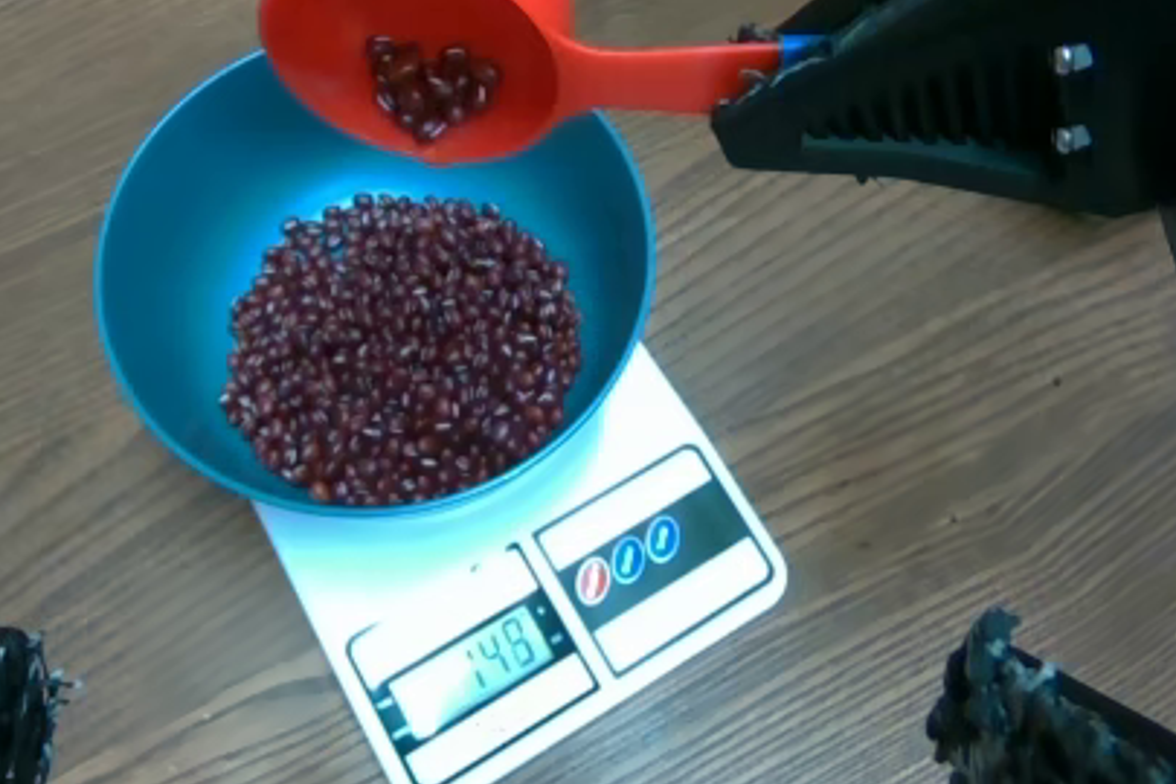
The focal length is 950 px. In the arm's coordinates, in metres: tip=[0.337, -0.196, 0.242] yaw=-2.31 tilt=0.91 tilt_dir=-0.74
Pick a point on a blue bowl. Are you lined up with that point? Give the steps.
Blue bowl: at (161, 294)
Going straight down, the gripper lands at: (499, 768)
Error right in the picture ≈ -0.112 m
Error up in the picture ≈ 0.138 m
Picture right, in the arm's axes = (cos(yaw), sin(yaw)) = (cos(-2.31), sin(-2.31)) = (-0.674, -0.739)
Picture up, in the arm's axes = (-sin(yaw), cos(yaw)) = (0.739, -0.674)
Move = error right × picture right + error up × picture up = -0.112 × (-0.674, -0.739) + 0.138 × (0.739, -0.674) = (0.177, -0.010) m
Target = tip + move = (0.337, -0.196) + (0.177, -0.010) = (0.514, -0.206) m
Distance to move = √(0.177² + (-0.010)²) = 0.177 m
Lined up (within 0.02 m)? 0.177 ≥ 0.02, so no
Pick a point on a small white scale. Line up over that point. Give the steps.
Small white scale: at (564, 625)
Going straight down, the gripper lands at: (499, 768)
Error right in the picture ≈ 0.022 m
Error up in the picture ≈ 0.044 m
Picture right, in the arm's axes = (cos(yaw), sin(yaw)) = (cos(-2.31), sin(-2.31)) = (-0.674, -0.739)
Picture up, in the arm's axes = (-sin(yaw), cos(yaw)) = (0.739, -0.674)
Move = error right × picture right + error up × picture up = 0.022 × (-0.674, -0.739) + 0.044 × (0.739, -0.674) = (0.018, -0.046) m
Target = tip + move = (0.337, -0.196) + (0.018, -0.046) = (0.355, -0.242) m
Distance to move = √(0.018² + (-0.046)²) = 0.049 m
Lined up before the move (within 0.02 m)? 0.049 ≥ 0.02, so no
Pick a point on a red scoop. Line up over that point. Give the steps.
Red scoop: at (422, 30)
Going straight down, the gripper lands at: (499, 768)
Error right in the picture ≈ -0.017 m
Error up in the picture ≈ 0.128 m
Picture right, in the arm's axes = (cos(yaw), sin(yaw)) = (cos(-2.31), sin(-2.31)) = (-0.674, -0.739)
Picture up, in the arm's axes = (-sin(yaw), cos(yaw)) = (0.739, -0.674)
Move = error right × picture right + error up × picture up = -0.017 × (-0.674, -0.739) + 0.128 × (0.739, -0.674) = (0.106, -0.074) m
Target = tip + move = (0.337, -0.196) + (0.106, -0.074) = (0.443, -0.270) m
Distance to move = √(0.106² + (-0.074)²) = 0.129 m
Lined up before the move (within 0.02 m)? 0.129 ≥ 0.02, so no
